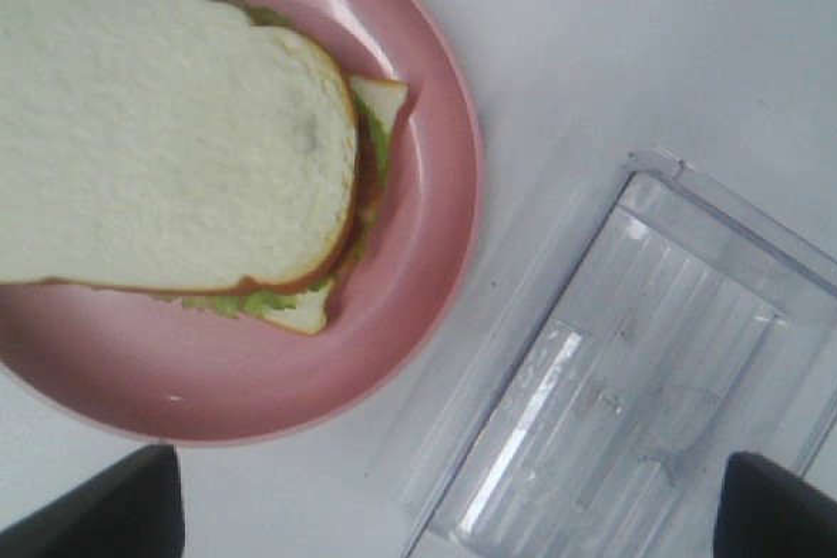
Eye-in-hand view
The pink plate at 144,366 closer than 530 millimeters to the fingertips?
Yes.
